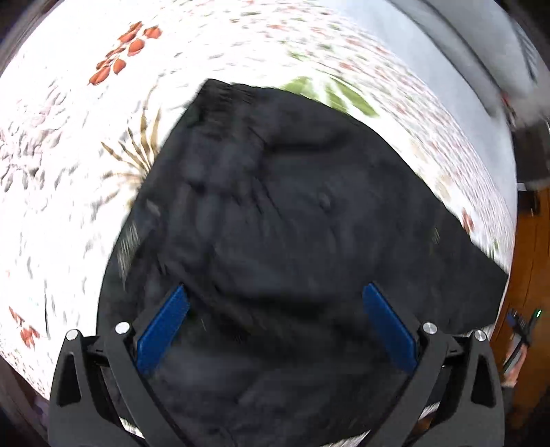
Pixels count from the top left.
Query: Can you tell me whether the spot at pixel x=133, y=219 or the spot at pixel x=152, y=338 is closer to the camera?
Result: The spot at pixel x=152, y=338.
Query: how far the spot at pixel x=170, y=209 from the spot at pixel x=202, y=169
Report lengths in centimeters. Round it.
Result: 4 cm.
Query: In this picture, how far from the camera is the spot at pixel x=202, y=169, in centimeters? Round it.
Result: 15 cm.
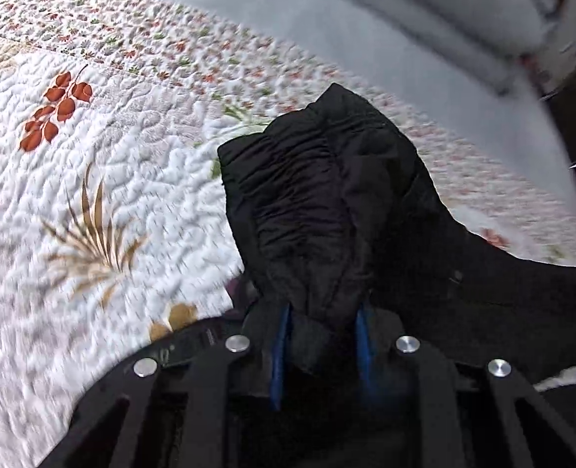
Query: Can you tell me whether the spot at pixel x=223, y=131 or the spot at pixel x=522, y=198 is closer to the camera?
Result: The spot at pixel x=223, y=131.
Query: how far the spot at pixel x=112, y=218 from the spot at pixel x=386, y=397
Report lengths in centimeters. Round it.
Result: 25 cm.
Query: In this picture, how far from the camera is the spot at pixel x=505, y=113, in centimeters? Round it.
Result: 65 cm.
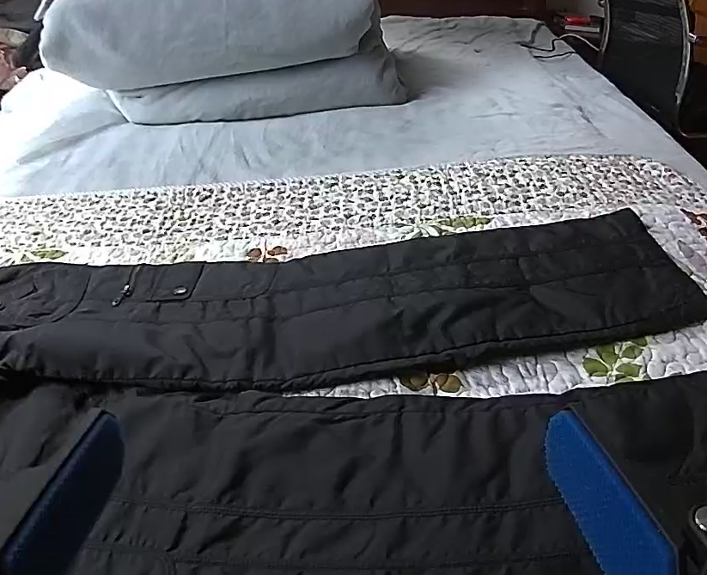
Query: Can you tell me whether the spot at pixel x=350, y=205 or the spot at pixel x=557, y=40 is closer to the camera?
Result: The spot at pixel x=350, y=205.
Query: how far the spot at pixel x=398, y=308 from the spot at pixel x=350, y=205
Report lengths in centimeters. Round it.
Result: 26 cm.
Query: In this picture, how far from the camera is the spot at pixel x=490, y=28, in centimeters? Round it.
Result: 154 cm.
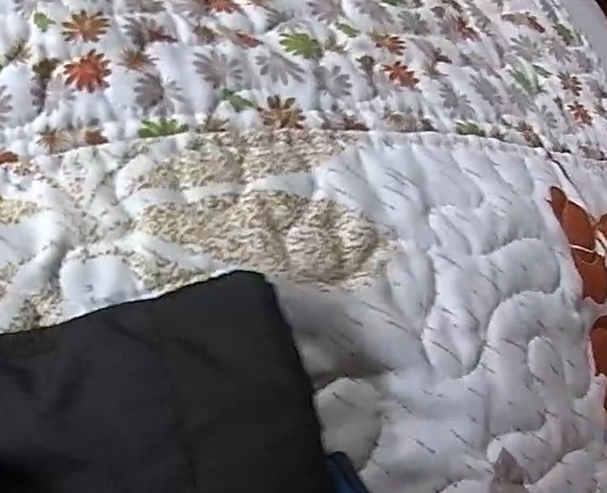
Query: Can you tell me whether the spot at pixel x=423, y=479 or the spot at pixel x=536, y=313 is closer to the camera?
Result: The spot at pixel x=423, y=479.
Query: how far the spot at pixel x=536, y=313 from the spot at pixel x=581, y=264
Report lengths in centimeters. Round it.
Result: 7 cm.
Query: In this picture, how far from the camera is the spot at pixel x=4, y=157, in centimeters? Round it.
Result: 27 cm.
